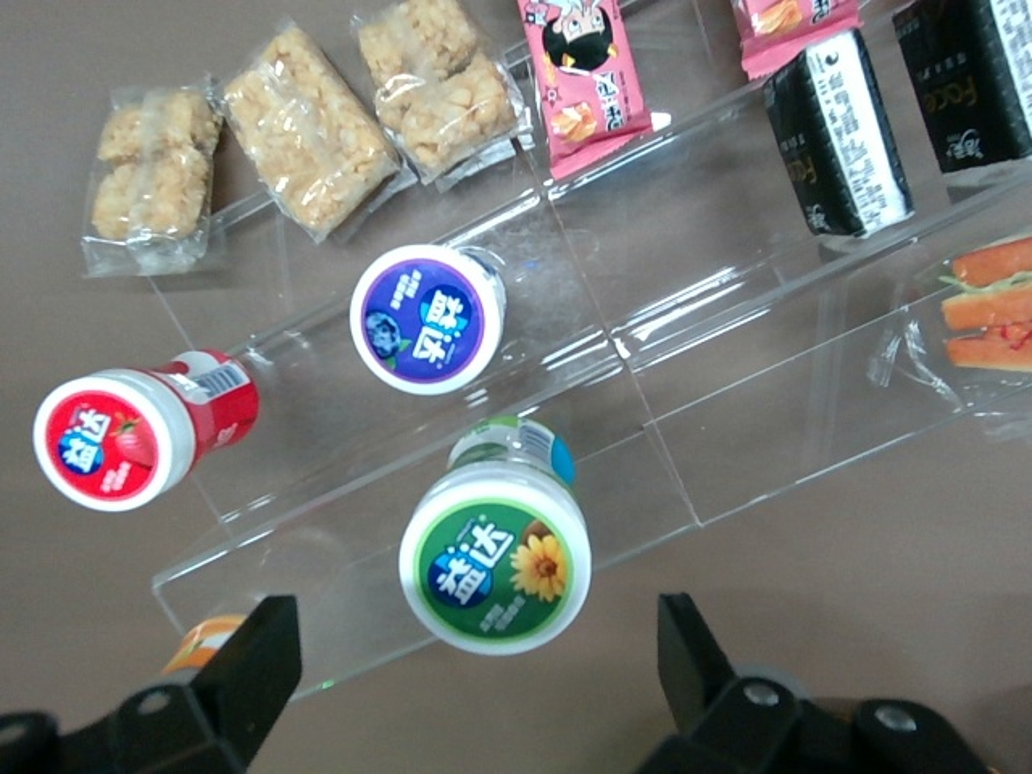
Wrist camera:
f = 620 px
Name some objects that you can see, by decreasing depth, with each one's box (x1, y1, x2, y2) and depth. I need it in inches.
clear acrylic display rack: [153, 0, 1032, 695]; 15.2 in
packaged sandwich: [82, 84, 221, 277]; 13.4 in
packaged sandwich: [223, 21, 405, 242]; 13.2 in
packaged sandwich: [353, 0, 529, 184]; 12.6 in
pink snack packet: [518, 0, 651, 179]; 11.9 in
black snack package: [893, 0, 1032, 173]; 9.1 in
black snack package: [764, 29, 913, 237]; 9.0 in
packaged sandwich: [942, 237, 1032, 372]; 8.5 in

